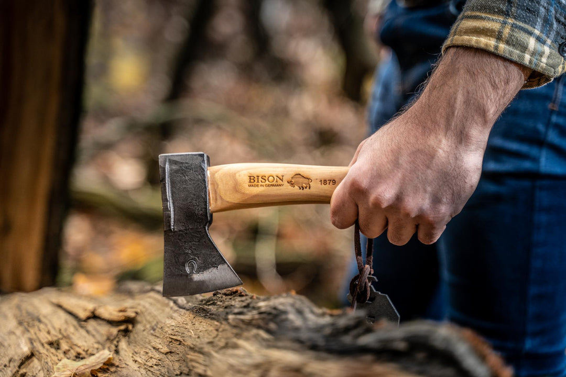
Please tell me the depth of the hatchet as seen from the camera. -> 50.9 cm
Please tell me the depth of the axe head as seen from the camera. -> 49.4 cm
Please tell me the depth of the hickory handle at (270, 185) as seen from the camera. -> 51.0 cm
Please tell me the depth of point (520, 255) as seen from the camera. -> 50.1 cm
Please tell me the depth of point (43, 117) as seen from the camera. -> 67.2 cm
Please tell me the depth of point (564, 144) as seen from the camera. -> 47.8 cm
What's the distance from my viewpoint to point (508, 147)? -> 48.9 cm
